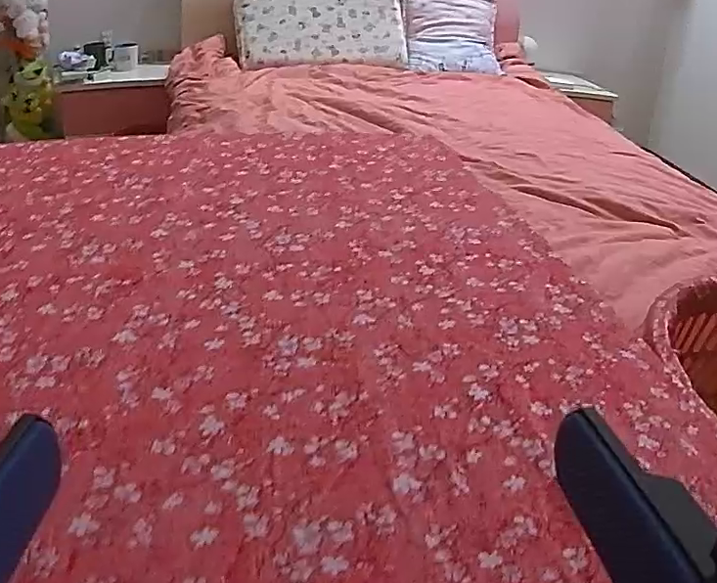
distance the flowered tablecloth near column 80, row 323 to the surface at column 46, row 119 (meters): 2.15
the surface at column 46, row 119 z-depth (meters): 2.08
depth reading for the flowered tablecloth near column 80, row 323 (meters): 0.34
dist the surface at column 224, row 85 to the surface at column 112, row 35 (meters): 0.82
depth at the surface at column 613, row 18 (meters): 2.74
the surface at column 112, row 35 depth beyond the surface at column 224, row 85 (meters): 0.40
